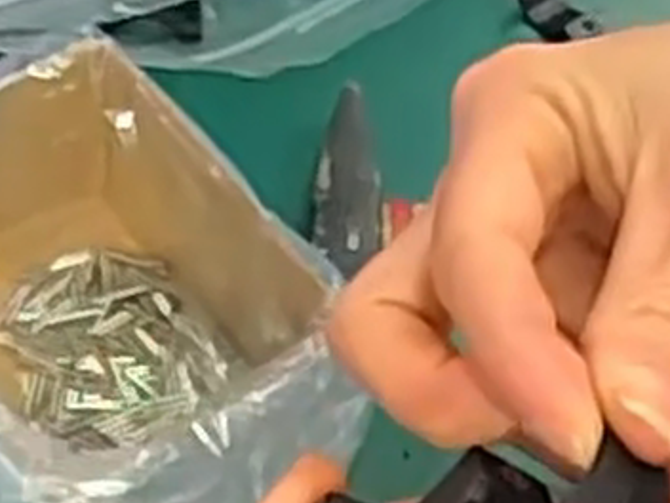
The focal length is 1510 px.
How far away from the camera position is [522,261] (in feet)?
0.796

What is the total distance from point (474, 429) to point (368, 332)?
26 millimetres

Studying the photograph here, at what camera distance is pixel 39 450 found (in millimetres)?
344

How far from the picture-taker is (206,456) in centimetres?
34.8

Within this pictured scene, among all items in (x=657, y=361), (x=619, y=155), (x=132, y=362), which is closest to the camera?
(x=657, y=361)

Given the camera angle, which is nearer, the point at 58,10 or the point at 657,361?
the point at 657,361

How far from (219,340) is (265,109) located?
93 millimetres

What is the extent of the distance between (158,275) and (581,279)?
194mm

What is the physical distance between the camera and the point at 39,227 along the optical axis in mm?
457

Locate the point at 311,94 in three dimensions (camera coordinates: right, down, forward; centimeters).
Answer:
(-0.8, -5.2, 50.1)

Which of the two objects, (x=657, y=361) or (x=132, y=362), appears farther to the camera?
(x=132, y=362)

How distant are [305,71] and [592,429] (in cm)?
29.2

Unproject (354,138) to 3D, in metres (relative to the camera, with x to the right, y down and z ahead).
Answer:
(0.006, -0.035, 0.474)

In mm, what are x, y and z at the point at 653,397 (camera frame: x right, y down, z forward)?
(46, 21, 225)

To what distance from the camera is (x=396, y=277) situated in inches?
10.55

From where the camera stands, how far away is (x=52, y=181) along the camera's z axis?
0.445 metres

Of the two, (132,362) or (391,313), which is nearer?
(391,313)

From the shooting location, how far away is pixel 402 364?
0.259m

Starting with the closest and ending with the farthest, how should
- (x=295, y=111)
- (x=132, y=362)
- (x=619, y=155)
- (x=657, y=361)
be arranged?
(x=657, y=361) < (x=619, y=155) < (x=132, y=362) < (x=295, y=111)

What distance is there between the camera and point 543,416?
0.228m

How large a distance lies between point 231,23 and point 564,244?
261mm

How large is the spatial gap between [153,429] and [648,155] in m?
0.201

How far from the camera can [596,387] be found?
9.02 inches
